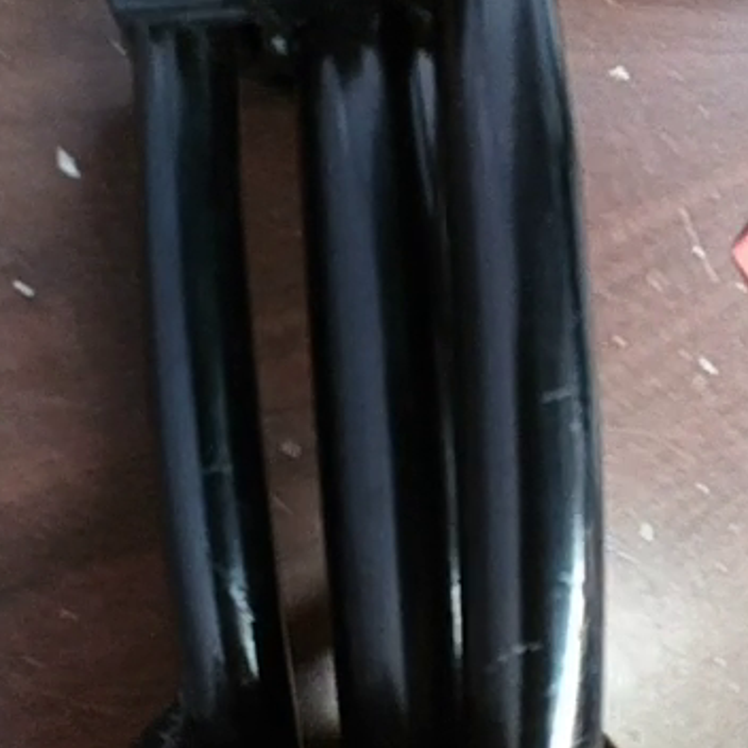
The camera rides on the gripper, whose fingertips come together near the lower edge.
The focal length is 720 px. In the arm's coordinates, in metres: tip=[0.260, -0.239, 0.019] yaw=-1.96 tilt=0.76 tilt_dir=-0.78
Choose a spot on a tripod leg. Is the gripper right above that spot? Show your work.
Tripod leg: pixel (239, 683)
Going straight down, the gripper lands at: (370, 712)
Offset right in the image ≈ -0.022 m
Offset up in the image ≈ 0.009 m
Image right, in the arm's axes = (cos(yaw), sin(yaw)) = (cos(-1.96), sin(-1.96)) = (-0.379, -0.925)
Image up, in the arm's axes = (-sin(yaw), cos(yaw)) = (0.925, -0.379)
Move = offset right × image right + offset up × image up = -0.022 × (-0.379, -0.925) + 0.009 × (0.925, -0.379) = (0.017, 0.017) m
Target = tip + move = (0.260, -0.239) + (0.017, 0.017) = (0.277, -0.222) m
Distance to move = √(0.017² + 0.017²) = 0.024 m
Lined up (within 0.02 m)? 0.024 ≥ 0.02, so no
